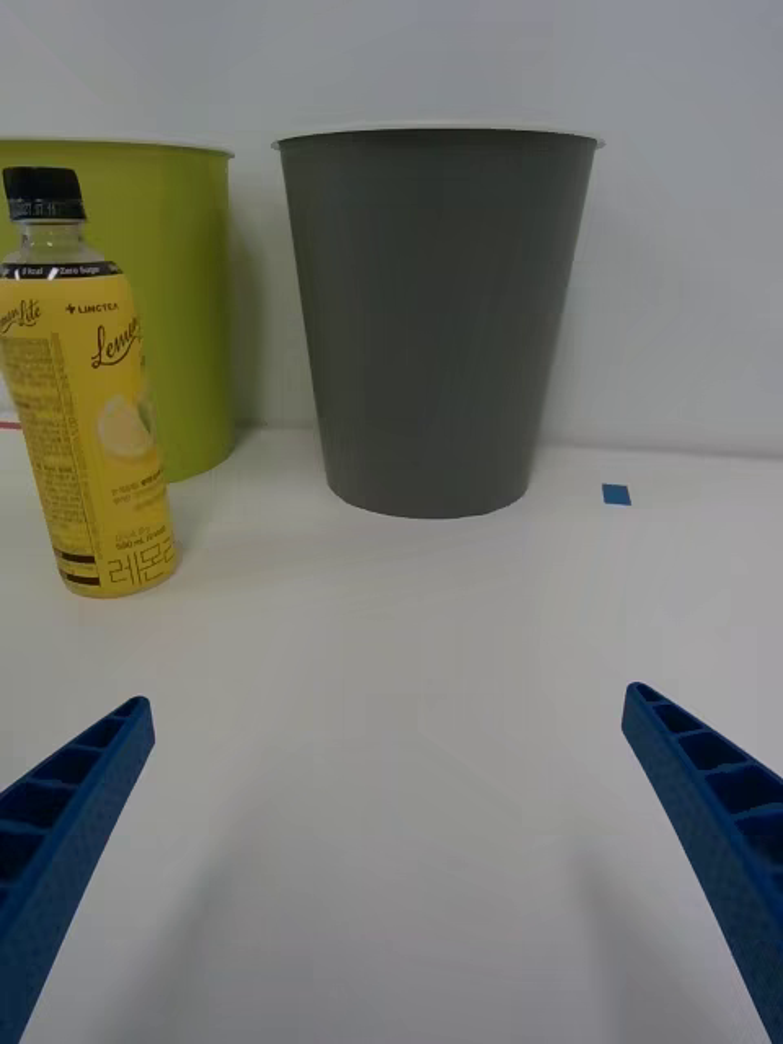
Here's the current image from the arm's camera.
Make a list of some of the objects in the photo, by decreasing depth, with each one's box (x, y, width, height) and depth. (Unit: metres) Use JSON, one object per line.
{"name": "blue tape piece", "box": [602, 484, 29, 22], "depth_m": 0.479}
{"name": "green bin", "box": [0, 139, 233, 342], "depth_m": 0.410}
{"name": "dark gray bin", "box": [279, 127, 321, 390], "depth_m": 0.359}
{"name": "yellow lemon drink bottle", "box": [0, 166, 176, 431], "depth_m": 0.289}

